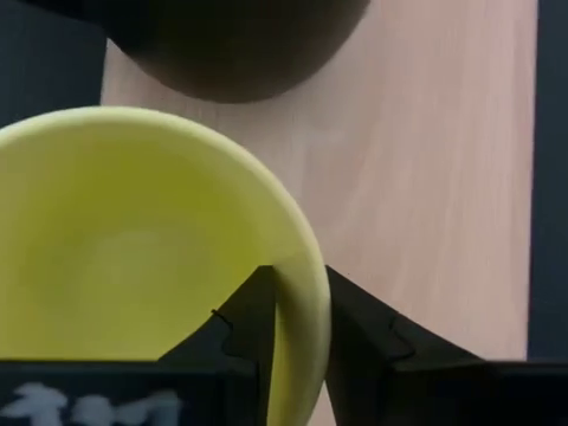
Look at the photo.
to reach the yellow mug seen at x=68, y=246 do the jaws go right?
no
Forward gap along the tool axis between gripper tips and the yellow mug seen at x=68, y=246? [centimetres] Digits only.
1.2
